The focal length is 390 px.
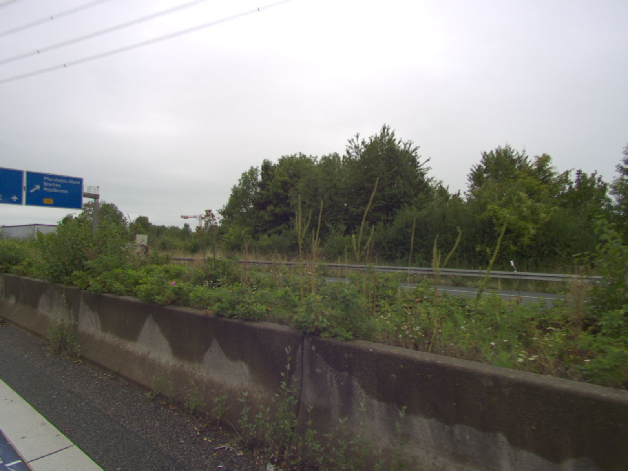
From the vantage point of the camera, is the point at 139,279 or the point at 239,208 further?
the point at 239,208

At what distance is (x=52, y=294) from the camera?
19.4ft

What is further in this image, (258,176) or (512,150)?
(258,176)

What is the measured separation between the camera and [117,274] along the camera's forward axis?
4.92 m

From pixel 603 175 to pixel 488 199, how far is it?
8072mm

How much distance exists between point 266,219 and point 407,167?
51.2 feet

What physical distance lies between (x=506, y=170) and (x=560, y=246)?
10106 millimetres

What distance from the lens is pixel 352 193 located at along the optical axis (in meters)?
33.5

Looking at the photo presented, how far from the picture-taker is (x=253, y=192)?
159 feet

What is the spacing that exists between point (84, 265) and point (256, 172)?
42.0 metres

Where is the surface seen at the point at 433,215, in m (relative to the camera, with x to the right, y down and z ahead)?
(7.38, -1.20, 24.86)

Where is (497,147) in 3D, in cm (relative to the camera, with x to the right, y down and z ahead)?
(1324, -620, 2921)

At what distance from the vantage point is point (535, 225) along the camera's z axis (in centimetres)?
2087

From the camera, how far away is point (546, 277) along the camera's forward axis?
58.6 feet

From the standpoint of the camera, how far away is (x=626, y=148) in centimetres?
1953

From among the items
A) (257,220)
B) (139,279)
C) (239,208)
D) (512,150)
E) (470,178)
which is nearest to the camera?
(139,279)

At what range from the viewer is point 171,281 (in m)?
5.16

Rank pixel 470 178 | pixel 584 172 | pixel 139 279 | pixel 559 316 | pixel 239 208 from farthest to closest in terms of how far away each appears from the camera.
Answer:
pixel 239 208, pixel 470 178, pixel 584 172, pixel 559 316, pixel 139 279

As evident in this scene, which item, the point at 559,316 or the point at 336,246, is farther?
the point at 336,246

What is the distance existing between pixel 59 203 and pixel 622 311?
57183mm

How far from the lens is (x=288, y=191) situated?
42.1 meters

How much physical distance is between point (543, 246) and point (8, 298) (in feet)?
72.8

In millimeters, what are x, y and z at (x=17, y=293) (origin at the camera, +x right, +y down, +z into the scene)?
(-5528, 1058, 7014)
